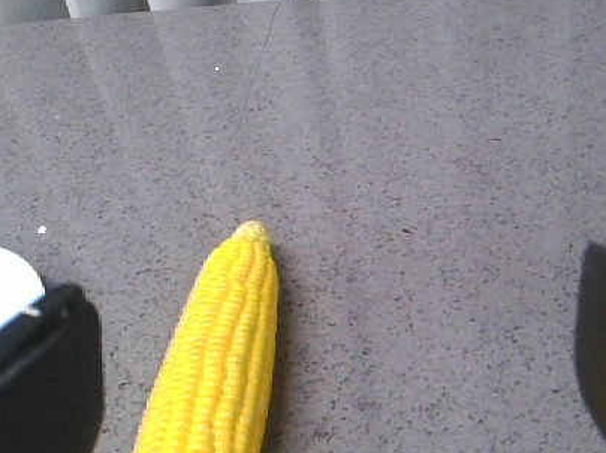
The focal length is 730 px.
If you swept your gaze across the photo from one side edge to the other, which edge, right or left, should you start from to reach the corn as early as possible? -> Left.
The corn would end up on which side, right or left, if the picture were turned through 360°? -> Left.
